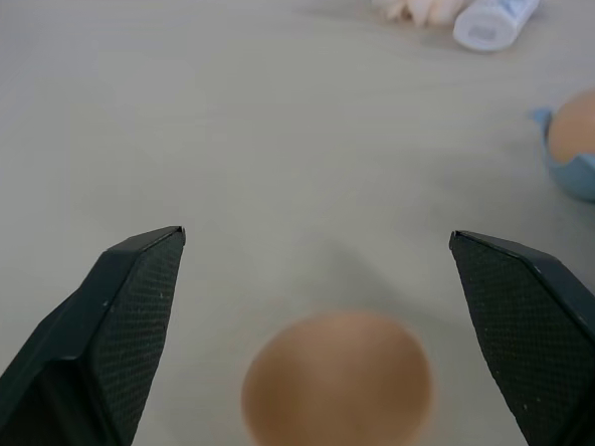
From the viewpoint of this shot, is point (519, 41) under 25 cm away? Nope
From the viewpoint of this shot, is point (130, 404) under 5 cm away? Nope
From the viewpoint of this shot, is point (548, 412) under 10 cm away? Yep
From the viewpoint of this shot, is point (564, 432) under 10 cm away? Yep
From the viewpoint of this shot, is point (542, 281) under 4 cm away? Nope
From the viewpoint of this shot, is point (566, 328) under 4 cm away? Nope
